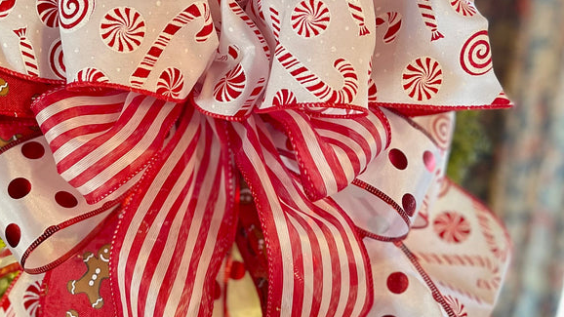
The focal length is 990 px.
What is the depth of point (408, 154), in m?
0.62
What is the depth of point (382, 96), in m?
0.59
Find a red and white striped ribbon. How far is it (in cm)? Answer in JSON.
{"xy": [310, 311], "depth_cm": 60.9}
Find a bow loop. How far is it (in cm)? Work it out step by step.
Location: (103, 138)
Endpoints: (45, 136), (166, 138)
Span in the image = √((166 - 45)² + (138 - 136)²) = 121 px
True span ≈ 7.1 cm
Depth = focal length × true span / span in the image = 990 × 7.1 / 121 = 58.1 cm
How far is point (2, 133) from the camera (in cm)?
62.7
